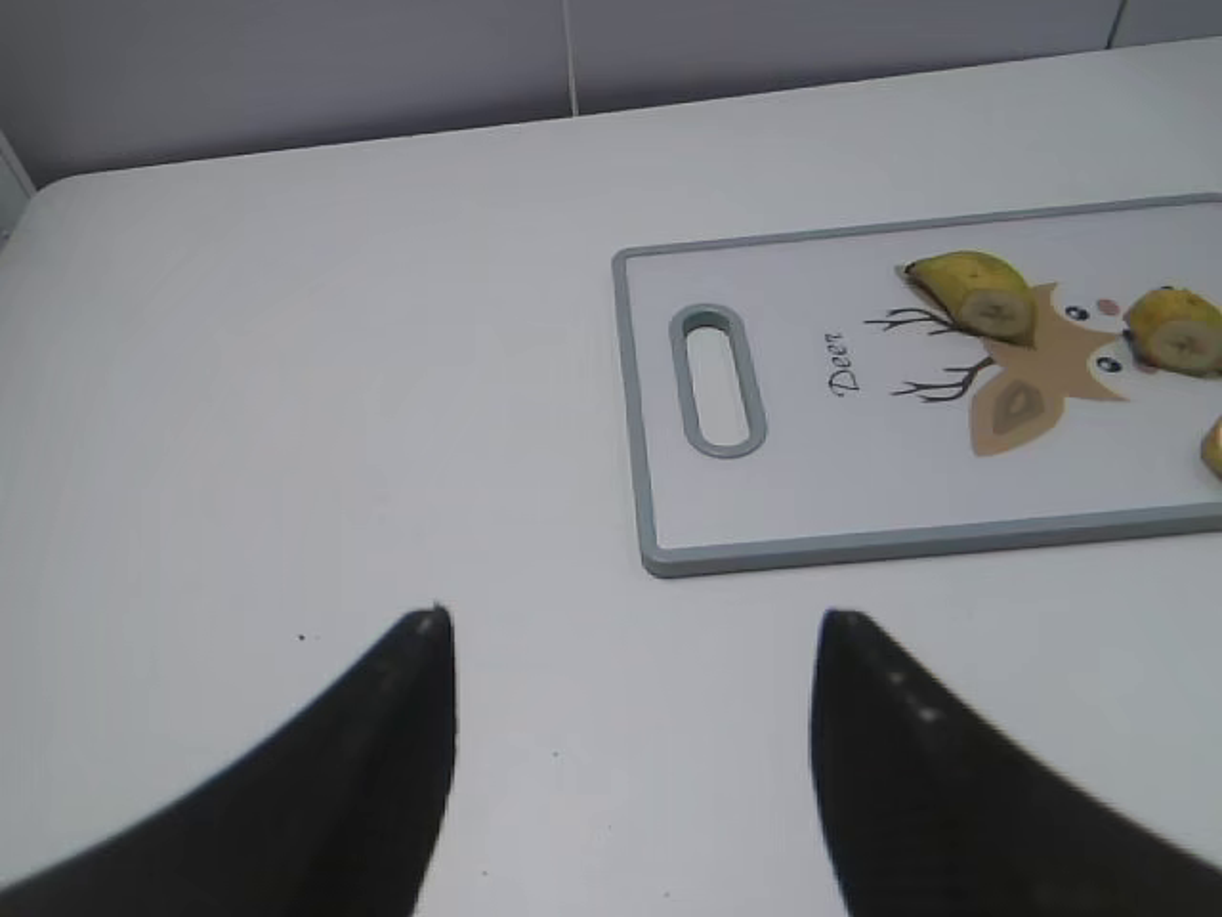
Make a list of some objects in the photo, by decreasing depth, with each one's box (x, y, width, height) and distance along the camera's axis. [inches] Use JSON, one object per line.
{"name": "yellow banana piece", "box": [905, 250, 132, 96], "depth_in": 18.8}
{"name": "gray cutting board", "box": [615, 197, 607, 380], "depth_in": 17.8}
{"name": "yellow banana piece", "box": [1125, 288, 97, 88], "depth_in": 17.8}

